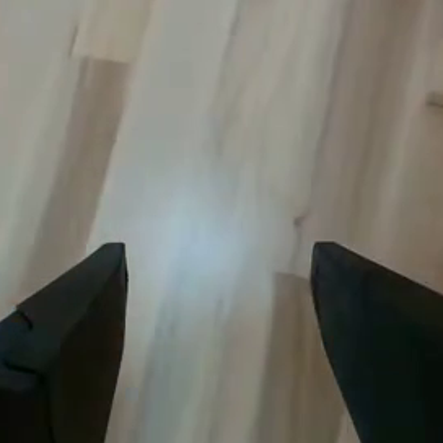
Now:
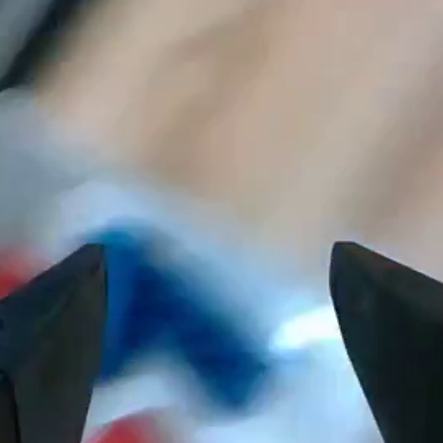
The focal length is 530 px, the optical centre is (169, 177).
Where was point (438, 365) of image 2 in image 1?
on the gripper
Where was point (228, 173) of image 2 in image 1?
out of view
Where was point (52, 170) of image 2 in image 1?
out of view
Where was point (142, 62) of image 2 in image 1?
out of view
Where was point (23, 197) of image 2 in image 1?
out of view
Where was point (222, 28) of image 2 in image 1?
out of view
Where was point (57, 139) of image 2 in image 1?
out of view
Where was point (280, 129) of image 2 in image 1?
out of view
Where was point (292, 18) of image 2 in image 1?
out of view
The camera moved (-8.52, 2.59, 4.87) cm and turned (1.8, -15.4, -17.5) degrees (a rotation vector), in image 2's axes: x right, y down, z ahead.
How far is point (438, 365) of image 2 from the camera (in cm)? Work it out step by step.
In image 1: it moves with the camera, so can't triangulate
Depth by eye ≈ 7.0 cm
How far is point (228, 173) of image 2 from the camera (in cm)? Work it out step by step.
In image 1: out of view, so can't triangulate
Depth by eye ≈ 25.5 cm
